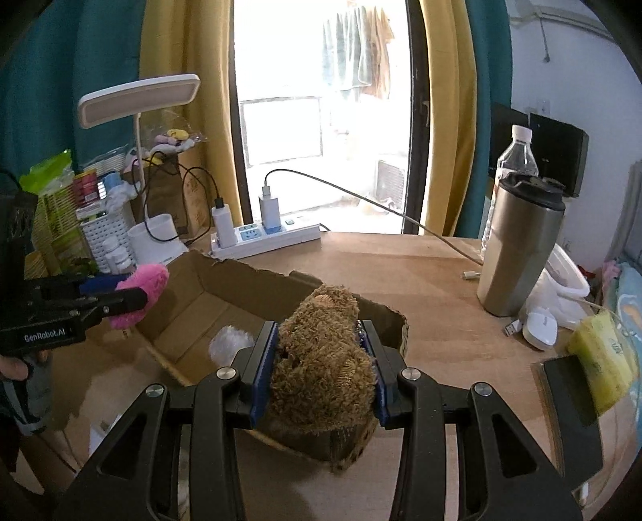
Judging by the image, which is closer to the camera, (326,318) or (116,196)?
(326,318)

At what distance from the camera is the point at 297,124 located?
1.647 m

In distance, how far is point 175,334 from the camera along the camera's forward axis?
252mm

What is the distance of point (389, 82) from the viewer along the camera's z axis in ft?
3.828

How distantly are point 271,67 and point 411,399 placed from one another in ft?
6.415

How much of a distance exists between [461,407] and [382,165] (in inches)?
69.69

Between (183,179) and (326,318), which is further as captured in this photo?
(183,179)

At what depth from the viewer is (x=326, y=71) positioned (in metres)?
1.313

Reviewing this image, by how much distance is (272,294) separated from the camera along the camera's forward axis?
24.5cm

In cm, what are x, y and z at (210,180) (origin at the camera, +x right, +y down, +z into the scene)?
(-24.7, -18.9, 51.1)

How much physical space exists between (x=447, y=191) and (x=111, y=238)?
1004 mm

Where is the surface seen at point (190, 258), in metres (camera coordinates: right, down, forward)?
(-0.159, -0.005, 0.283)

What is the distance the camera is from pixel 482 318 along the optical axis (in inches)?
9.86

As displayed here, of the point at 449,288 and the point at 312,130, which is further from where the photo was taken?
the point at 312,130

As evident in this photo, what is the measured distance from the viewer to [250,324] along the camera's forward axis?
0.267 m

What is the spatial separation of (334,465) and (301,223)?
0.381m

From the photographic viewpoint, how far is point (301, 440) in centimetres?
15.7
